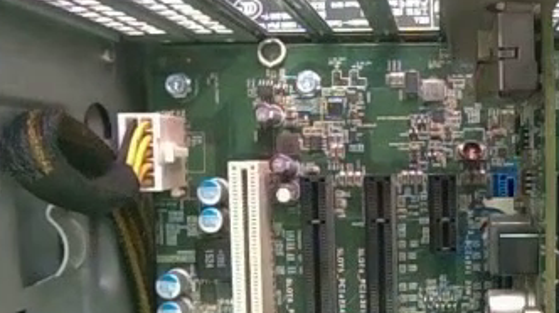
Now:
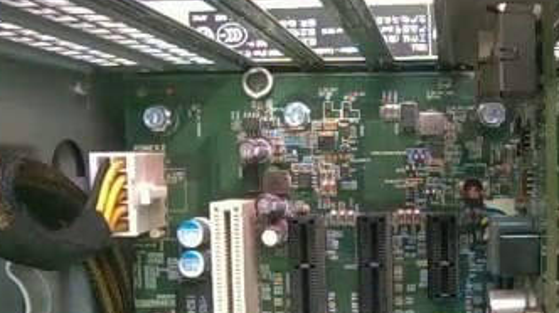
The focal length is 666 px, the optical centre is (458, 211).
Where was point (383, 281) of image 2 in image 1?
[388, 236]
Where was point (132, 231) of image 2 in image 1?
[157, 186]
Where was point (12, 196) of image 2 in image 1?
[55, 144]
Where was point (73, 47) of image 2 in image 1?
[106, 13]
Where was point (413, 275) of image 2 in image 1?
[415, 231]
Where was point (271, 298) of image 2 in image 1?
[284, 254]
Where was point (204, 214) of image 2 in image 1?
[222, 174]
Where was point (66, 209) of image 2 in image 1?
[100, 161]
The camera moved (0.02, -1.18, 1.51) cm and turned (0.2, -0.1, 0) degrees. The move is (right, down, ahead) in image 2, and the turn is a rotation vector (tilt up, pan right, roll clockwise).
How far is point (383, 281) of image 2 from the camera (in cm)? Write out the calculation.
In image 1: (388, 236)
Lens distortion: small
Corrected for the turn = (388, 236) rotated by (-0.2, 0.1, 0) degrees = (389, 238)
Parallax in y = 238 - 281 = -43 px
Pixels from centre = 238 - 211 = 27 px
Depth = (focal length * move down - pixels from centre * move ahead) / parallax = (666 * (-1.18) - 27 * 1.51) / (-43) = (-785.88 - 40.77) / (-43) = -826.65 / (-43) = 19.2 cm
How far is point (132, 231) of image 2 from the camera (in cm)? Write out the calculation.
In image 1: (157, 186)
Lens distortion: small
Corrected for the turn = (157, 186) rotated by (-0.2, 0.1, 0) degrees = (158, 188)
Parallax in y = 188 - 231 = -43 px
Pixels from centre = 188 - 211 = -23 px
Depth = (focal length * move down - pixels from centre * move ahead) / parallax = (666 * (-1.18) - (-23) * 1.51) / (-43) = (-785.88 - (-34.73)) / (-43) = -751.15 / (-43) = 17.5 cm
